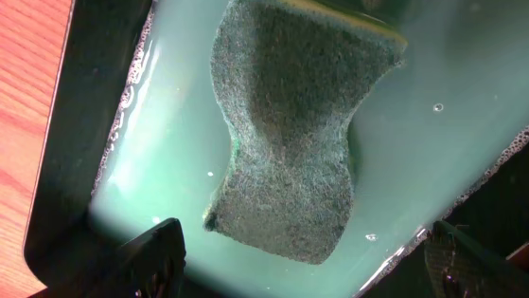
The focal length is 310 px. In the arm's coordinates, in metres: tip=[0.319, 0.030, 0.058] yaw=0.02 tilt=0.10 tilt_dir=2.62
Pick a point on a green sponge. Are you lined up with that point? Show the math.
Green sponge: pixel (288, 123)
Spot straight below the gripper: (312, 154)
Offset right in the picture ≈ -0.010 m
Offset up in the picture ≈ 0.017 m
Picture right, in the arm's axes = (cos(yaw), sin(yaw)) = (cos(0.02), sin(0.02)) = (1.000, 0.020)
Picture up, in the arm's axes = (-sin(yaw), cos(yaw)) = (-0.020, 1.000)
Move = offset right × picture right + offset up × picture up = -0.010 × (1.000, 0.020) + 0.017 × (-0.020, 1.000) = (-0.010, 0.017) m
Goal = tip + move = (0.319, 0.030) + (-0.010, 0.017) = (0.309, 0.047) m
Length of the move = √((-0.010)² + 0.017²) = 0.01972 m
Lined up (within 0.02 m)? 0.01972 < 0.02, so yes
